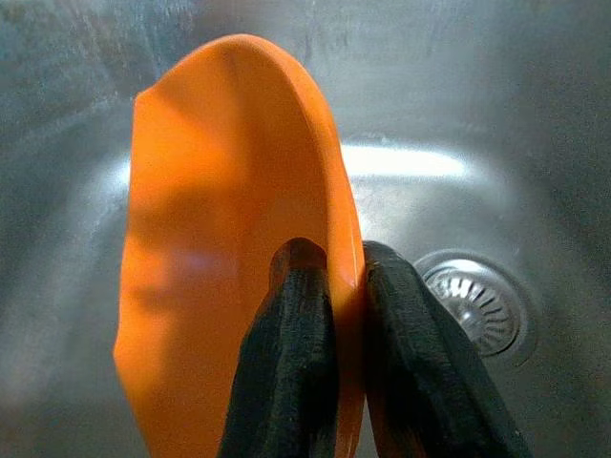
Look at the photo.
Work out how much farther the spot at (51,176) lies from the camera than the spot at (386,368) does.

9.6 inches.

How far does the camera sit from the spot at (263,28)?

11.4 inches.

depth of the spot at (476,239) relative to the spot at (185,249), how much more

6.0 inches.

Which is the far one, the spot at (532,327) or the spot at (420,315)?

The spot at (532,327).

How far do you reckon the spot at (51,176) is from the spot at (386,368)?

13.1 inches.

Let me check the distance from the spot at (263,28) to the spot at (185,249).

7.5 inches.

